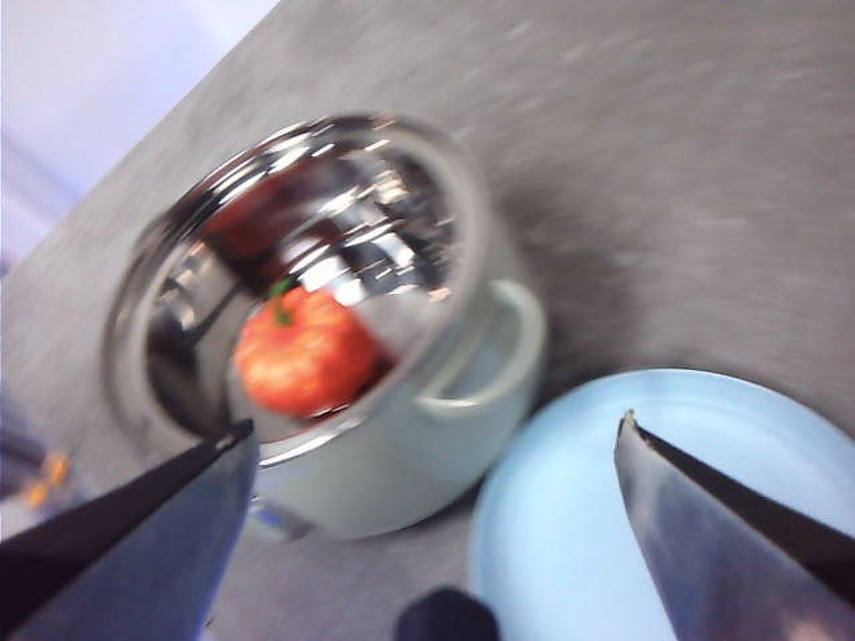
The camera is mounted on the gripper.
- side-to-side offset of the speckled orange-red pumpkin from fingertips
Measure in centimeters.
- 7.3 cm to the left, more or less.
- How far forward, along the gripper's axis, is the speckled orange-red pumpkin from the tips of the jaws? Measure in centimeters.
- About 19.0 cm, forward only.
